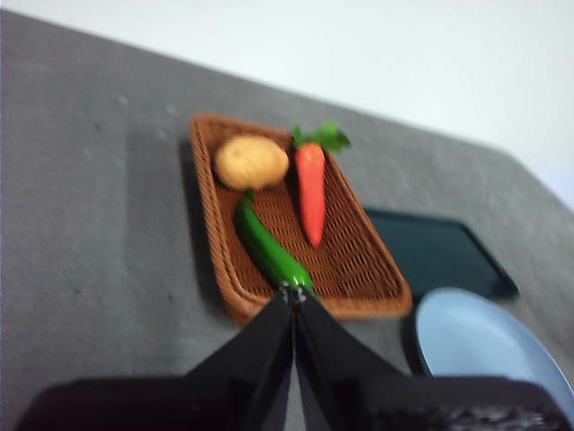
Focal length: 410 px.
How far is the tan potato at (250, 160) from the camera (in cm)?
47.7
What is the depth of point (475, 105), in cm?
99.4
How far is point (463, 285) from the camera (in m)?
0.556
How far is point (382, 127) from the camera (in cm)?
88.9
